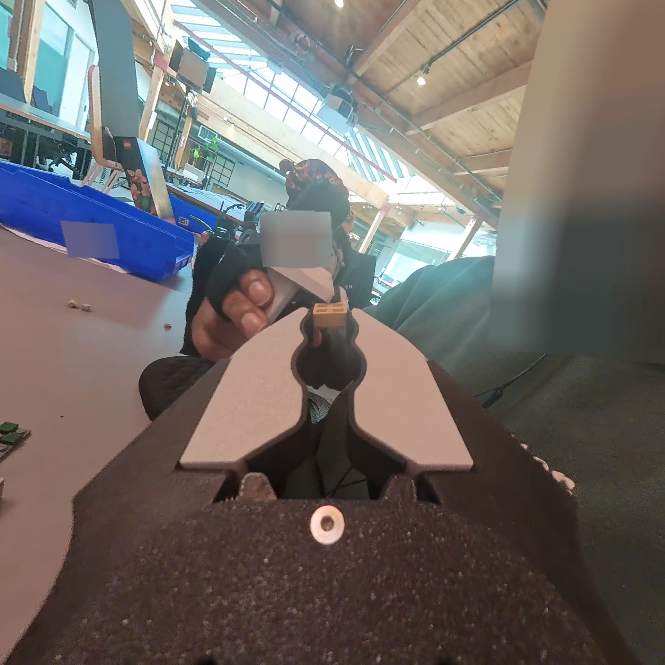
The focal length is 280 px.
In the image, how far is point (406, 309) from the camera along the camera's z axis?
1.186 ft

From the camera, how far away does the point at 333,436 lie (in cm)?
28.2

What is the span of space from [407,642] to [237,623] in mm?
23

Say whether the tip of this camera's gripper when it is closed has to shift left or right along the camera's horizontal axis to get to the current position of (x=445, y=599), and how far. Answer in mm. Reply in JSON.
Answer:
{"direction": "right", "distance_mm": 18}

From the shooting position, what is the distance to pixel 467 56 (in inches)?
122.65

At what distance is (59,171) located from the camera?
4111 mm

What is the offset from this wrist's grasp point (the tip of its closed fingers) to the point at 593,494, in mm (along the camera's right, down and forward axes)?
(143, 97, 8)

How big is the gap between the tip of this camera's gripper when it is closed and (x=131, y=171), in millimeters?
1098

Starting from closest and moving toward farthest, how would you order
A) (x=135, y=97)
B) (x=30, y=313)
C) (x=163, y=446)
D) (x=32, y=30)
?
1. (x=163, y=446)
2. (x=30, y=313)
3. (x=135, y=97)
4. (x=32, y=30)

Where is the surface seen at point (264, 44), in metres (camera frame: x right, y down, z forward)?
(-0.944, -3.997, 3.872)

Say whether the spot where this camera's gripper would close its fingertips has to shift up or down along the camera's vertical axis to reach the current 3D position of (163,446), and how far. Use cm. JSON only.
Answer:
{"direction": "down", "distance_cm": 3.6}

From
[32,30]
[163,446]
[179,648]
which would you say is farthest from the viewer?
[32,30]

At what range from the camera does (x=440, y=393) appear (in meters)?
0.08

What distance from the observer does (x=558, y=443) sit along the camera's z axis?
0.17 meters

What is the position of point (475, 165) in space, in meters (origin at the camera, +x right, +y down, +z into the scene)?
(2.324, -2.731, 4.550)

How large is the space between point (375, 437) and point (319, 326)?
0.07 meters

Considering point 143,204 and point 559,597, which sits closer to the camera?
point 559,597

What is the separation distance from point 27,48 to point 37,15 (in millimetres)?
399

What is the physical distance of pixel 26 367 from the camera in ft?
0.85

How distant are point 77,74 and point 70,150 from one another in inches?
121.25

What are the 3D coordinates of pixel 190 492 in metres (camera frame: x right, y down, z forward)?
(-0.029, 0.033, 0.057)

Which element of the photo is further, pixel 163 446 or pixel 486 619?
pixel 163 446

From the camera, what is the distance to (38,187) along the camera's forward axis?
1.580 ft

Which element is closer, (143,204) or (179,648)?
(179,648)

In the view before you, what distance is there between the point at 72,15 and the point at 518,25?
6.85 meters

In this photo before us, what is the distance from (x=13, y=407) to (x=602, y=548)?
39.7 cm

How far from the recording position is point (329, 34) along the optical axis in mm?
3691
